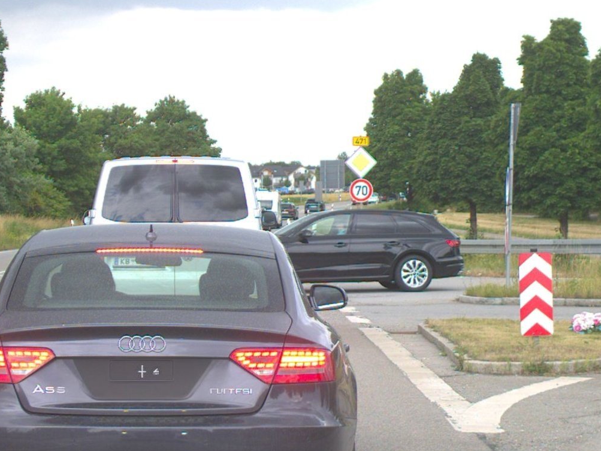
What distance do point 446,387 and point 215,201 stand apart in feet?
14.0

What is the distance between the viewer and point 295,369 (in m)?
8.14

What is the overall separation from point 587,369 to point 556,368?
1.02 ft

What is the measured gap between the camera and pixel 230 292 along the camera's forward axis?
8592 mm

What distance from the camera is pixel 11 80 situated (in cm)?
7893

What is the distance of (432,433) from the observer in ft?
44.2

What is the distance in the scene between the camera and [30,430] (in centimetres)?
804

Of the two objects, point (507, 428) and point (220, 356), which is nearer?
point (220, 356)

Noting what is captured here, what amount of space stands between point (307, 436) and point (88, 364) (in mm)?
908

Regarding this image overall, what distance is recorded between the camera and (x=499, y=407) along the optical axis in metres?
15.2

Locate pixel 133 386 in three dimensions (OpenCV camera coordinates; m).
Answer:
(-0.66, 0.63, 8.08)

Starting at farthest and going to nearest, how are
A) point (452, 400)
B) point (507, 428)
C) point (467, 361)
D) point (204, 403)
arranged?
point (467, 361)
point (452, 400)
point (507, 428)
point (204, 403)

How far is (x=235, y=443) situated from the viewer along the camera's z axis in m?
7.96

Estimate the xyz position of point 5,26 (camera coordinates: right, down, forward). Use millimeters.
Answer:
(-11450, -7660, 79300)

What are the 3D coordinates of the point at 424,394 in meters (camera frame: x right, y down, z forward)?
(0.98, 1.32, 16.24)

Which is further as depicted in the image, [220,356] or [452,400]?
[452,400]

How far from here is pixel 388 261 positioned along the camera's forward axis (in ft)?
116

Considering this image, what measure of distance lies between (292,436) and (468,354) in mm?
11274

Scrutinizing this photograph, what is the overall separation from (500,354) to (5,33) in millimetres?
62391

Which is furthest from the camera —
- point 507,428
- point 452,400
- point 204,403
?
point 452,400

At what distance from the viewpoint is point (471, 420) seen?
46.8 ft

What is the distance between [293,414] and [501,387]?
8.94 meters

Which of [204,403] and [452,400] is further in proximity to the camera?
[452,400]
